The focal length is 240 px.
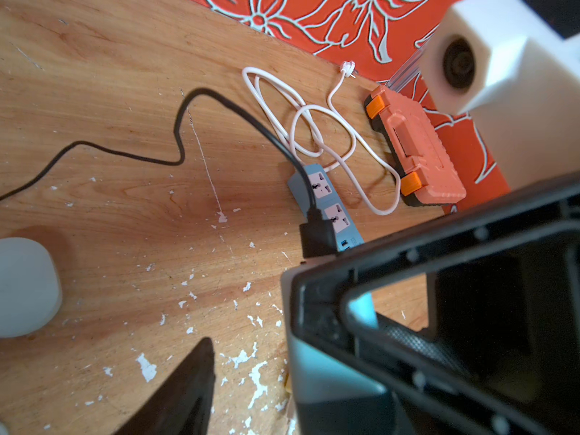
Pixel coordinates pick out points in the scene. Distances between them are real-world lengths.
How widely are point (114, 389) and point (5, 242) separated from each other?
4.65 inches

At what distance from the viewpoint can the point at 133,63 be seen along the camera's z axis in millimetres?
293

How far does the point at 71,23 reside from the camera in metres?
0.272

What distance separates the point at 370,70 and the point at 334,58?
0.133 metres

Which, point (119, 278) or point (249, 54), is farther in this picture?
point (249, 54)

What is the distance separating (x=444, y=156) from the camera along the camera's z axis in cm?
57.5

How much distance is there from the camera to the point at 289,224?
1.062 ft

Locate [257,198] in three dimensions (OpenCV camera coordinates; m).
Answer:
(-0.041, -0.024, 0.313)

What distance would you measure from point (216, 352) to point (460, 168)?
27.05 inches

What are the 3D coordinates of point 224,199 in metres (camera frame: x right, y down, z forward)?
(-0.076, -0.020, 0.287)

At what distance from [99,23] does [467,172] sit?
0.760 metres

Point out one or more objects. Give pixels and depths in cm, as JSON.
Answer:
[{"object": "blue power strip", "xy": [330, 203], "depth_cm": 33.4}, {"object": "white case", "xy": [9, 286], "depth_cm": 15.6}]

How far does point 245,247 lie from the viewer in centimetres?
27.8

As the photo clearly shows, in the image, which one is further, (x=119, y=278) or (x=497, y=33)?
(x=119, y=278)

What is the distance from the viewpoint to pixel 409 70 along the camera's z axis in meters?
0.692

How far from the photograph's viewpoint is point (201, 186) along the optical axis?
27.8cm

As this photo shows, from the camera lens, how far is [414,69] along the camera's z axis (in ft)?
2.256

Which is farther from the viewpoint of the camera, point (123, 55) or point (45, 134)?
point (123, 55)
